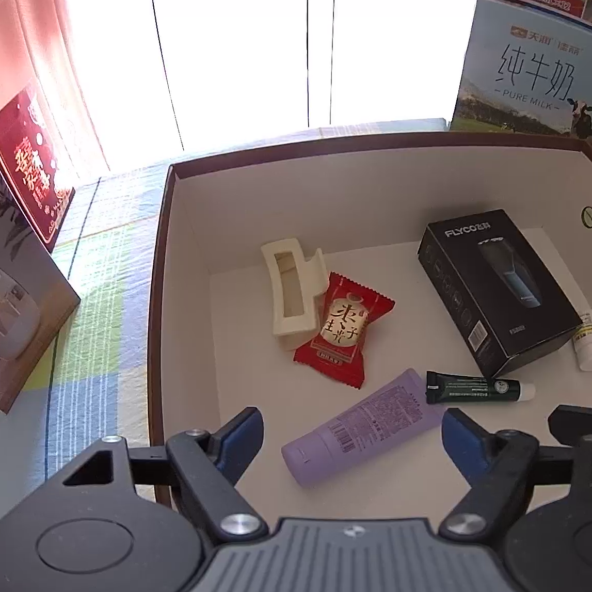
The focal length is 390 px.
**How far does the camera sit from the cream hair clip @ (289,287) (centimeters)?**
27.8 centimeters

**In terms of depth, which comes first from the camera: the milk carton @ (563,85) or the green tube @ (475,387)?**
the green tube

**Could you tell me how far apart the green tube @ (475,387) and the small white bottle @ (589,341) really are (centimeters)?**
11.2 centimeters

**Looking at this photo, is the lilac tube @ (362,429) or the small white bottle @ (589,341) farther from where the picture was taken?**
the small white bottle

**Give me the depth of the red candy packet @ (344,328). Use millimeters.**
262 millimeters

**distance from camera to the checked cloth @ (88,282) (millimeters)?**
303 millimeters

